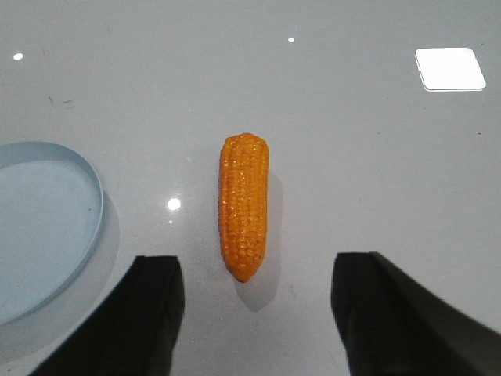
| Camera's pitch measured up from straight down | 32° |
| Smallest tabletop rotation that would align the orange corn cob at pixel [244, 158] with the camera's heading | 5° |
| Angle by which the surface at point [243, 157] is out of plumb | 88° |
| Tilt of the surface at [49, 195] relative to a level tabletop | 1° |
